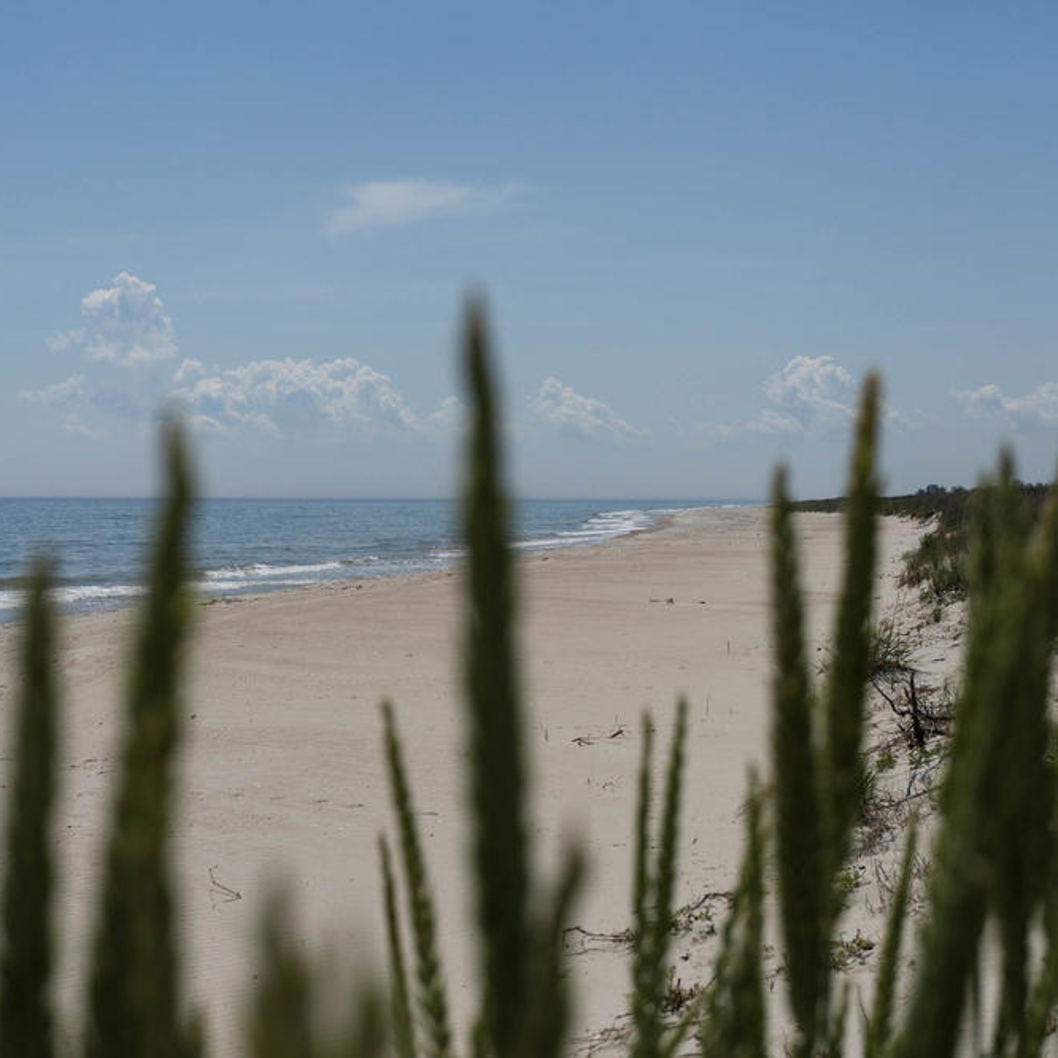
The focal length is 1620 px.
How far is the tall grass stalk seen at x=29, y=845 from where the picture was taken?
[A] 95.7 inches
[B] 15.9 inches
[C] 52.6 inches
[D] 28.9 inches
B
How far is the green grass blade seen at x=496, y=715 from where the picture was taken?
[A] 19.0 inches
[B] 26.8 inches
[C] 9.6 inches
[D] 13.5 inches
D
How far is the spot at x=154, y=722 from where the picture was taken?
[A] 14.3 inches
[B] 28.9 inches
A
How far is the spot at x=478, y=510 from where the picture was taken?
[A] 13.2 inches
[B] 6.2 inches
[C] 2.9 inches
A
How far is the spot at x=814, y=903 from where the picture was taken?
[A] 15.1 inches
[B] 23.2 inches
B
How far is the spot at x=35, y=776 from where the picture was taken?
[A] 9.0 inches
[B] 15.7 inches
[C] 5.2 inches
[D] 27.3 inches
B
